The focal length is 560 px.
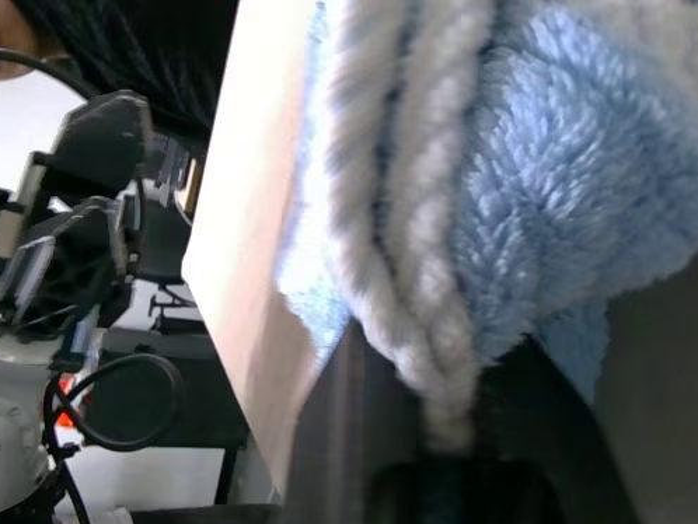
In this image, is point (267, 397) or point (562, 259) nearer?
point (562, 259)

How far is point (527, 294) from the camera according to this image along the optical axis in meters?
0.062

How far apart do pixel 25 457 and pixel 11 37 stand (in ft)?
2.755

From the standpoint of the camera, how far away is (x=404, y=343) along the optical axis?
6.1 cm

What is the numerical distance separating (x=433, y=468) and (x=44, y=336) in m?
0.187

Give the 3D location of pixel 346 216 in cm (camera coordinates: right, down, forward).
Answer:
(0.0, -0.5, 6.3)

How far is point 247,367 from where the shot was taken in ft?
1.093

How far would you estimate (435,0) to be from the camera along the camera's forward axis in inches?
2.38

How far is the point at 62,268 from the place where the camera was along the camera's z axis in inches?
7.09

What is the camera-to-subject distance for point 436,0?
6.1 centimetres

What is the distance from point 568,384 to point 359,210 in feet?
0.103

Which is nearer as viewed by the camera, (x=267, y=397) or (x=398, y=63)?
(x=398, y=63)

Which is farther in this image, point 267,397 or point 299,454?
point 267,397

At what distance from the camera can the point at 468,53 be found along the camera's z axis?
0.060 m

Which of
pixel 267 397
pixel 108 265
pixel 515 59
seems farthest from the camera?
pixel 267 397

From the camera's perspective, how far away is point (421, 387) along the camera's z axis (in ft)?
0.200

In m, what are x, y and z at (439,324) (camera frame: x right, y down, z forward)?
(0.010, 0.007, 0.060)

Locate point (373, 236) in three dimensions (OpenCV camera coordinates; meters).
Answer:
(0.003, -0.003, 0.062)

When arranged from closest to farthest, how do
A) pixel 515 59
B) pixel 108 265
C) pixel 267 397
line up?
pixel 515 59 → pixel 108 265 → pixel 267 397

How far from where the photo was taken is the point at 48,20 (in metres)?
0.879

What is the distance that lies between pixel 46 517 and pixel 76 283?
0.181 m

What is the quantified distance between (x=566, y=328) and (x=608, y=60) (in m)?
0.039
